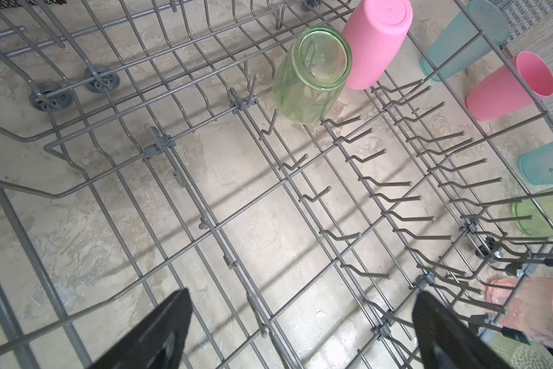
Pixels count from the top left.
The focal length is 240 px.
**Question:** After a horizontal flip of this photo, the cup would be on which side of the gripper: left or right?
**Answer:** left

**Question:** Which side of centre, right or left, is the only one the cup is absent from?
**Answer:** left

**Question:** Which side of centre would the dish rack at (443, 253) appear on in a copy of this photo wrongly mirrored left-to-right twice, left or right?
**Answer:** right

